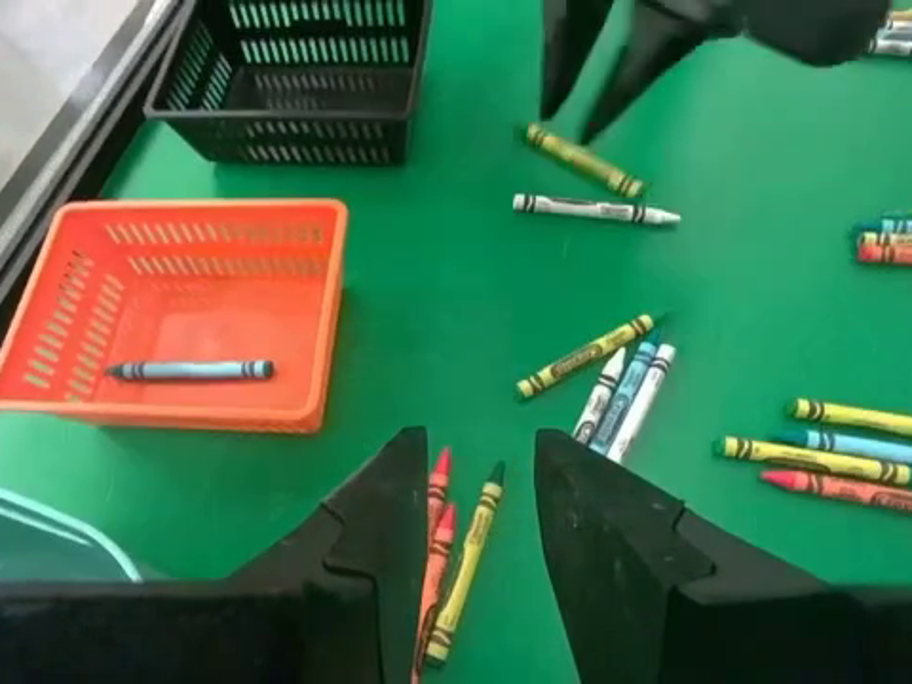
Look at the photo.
Looking at the gripper, you'd find the orange tray at (x=289, y=227) off to the left in this shot.
In the photo, the yellow crayon at (x=472, y=557) appears, relative to the orange tray at (x=289, y=227), more to the right.
In image terms, the vertical direction the yellow crayon at (x=472, y=557) must move to reach the orange tray at (x=289, y=227) is up.
